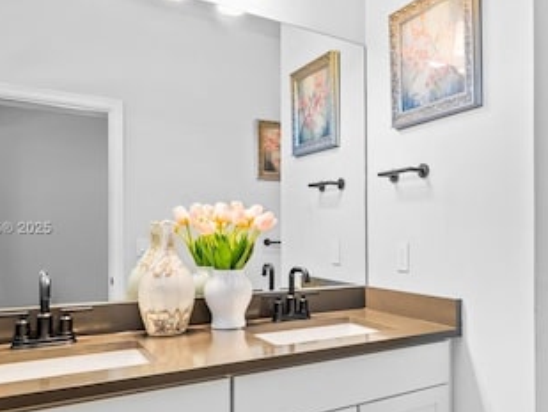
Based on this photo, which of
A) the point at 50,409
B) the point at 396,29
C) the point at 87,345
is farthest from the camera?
the point at 396,29

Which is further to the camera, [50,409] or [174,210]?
[174,210]

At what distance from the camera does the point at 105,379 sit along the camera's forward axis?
1234 millimetres

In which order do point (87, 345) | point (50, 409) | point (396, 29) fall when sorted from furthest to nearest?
point (396, 29)
point (87, 345)
point (50, 409)

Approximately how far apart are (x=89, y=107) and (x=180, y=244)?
520mm

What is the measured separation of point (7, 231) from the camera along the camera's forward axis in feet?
5.75

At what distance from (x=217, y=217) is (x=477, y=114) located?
0.94 meters

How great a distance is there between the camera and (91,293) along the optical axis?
1826mm

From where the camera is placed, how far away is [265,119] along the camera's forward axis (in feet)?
7.00

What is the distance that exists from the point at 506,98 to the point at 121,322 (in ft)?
4.66

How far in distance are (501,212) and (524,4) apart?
626 mm

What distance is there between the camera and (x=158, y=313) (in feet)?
5.68

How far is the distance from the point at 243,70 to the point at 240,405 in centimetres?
126

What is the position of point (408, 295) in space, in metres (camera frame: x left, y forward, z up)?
(-0.51, 1.90, -0.34)

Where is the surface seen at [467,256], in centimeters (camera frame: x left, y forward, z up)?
(-65, 165, -17)

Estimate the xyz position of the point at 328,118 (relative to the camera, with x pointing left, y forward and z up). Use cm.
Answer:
(-24, 222, 37)

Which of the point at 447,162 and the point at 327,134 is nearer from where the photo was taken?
the point at 447,162

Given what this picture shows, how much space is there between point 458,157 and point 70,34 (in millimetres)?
1302

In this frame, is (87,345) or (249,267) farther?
(249,267)

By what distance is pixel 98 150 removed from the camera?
1.88 metres

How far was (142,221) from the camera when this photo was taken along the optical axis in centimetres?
190

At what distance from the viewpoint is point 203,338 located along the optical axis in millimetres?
1691

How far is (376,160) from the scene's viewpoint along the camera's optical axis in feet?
6.99
